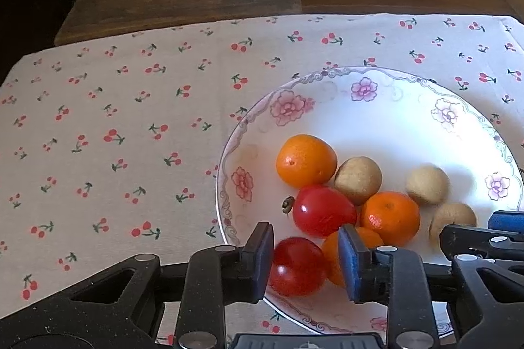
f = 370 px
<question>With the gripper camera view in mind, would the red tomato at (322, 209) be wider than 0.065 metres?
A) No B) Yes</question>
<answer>A</answer>
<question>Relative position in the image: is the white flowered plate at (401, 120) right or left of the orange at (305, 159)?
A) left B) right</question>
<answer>B</answer>
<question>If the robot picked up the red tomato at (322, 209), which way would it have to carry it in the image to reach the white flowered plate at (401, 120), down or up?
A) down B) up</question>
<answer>B</answer>
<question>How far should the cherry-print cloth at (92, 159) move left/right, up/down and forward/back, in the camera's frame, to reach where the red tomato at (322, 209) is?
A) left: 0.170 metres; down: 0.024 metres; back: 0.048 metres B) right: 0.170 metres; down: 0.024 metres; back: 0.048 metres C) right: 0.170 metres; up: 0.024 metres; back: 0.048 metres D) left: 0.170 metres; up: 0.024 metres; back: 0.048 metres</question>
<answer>B</answer>
